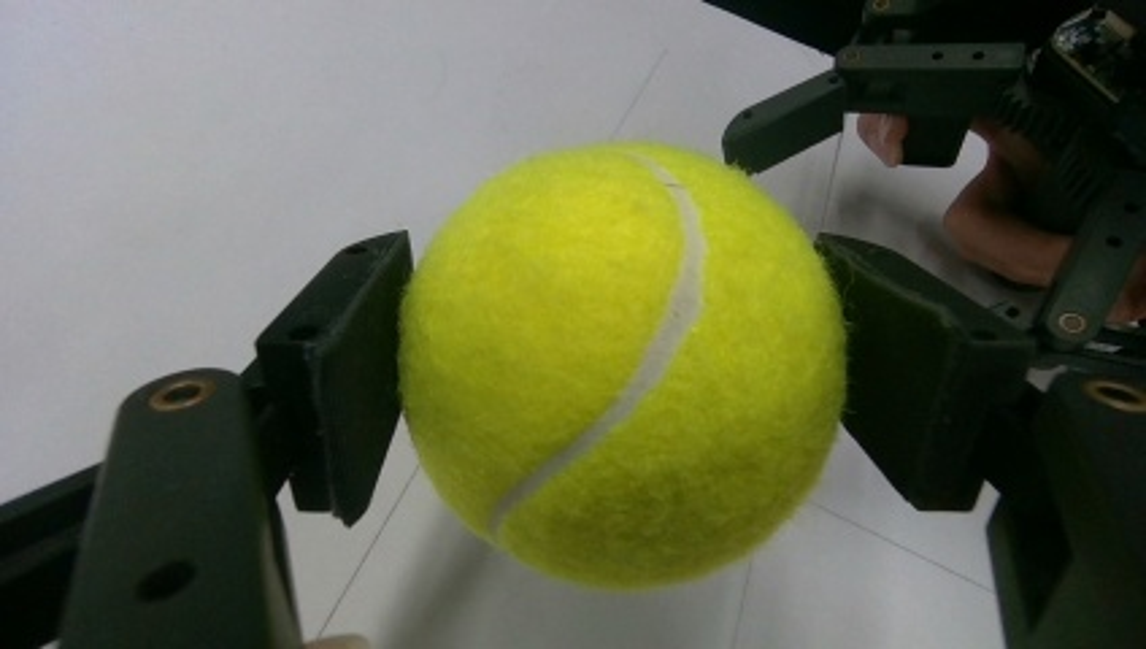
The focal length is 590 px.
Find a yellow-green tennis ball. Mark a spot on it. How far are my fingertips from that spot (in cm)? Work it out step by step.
Where the fingertips would meet: at (598, 299), depth ≈ 10.8 cm
Yellow-green tennis ball: at (623, 320), depth ≈ 7.1 cm
Ahead = object depth − fingertip depth = 7.1 − 10.8 = -3.7 cm
Right of the fingertips ≈ 0.1 cm
Down from the fingertips ≈ 0.4 cm
Distance = √(ahead² + right² + down²) = √((-3.7)² + 0.1² + 0.4²) = 3.7 cm
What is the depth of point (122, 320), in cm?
15.4
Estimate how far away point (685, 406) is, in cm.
7.1
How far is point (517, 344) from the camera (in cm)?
7.4
